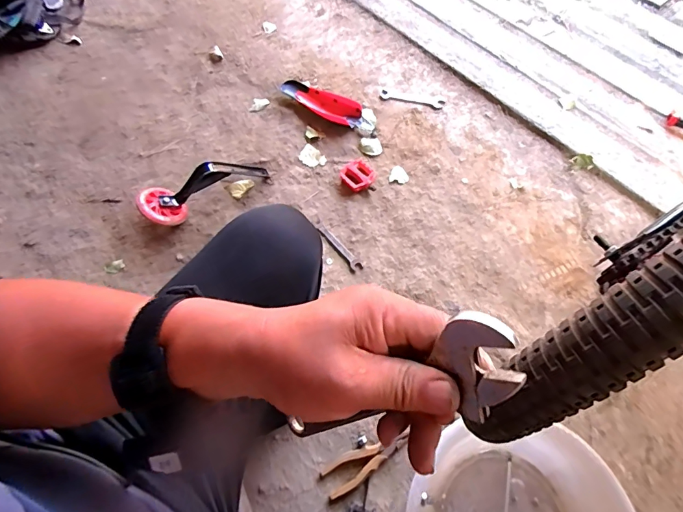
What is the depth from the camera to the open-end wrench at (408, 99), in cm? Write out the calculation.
Edge pixels: (379, 95), (445, 104)
Real size across the line of sight: about 19.1 cm
Apparent size = sqrt((445 - 379)^2 + (104 - 95)^2) = 67 px
Focal length: about 410 px
Depth = focal length * real size / apparent size = 410 * 19.1 / 67 = 116.9 cm
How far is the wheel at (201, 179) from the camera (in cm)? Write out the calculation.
Edge pixels: (146, 218), (260, 167)
Real size across the line of sight: about 29.0 cm
Apparent size = sqrt((260 - 146)^2 + (218 - 167)^2) = 125 px
Depth = focal length * real size / apparent size = 410 * 29.0 / 125 = 95.1 cm
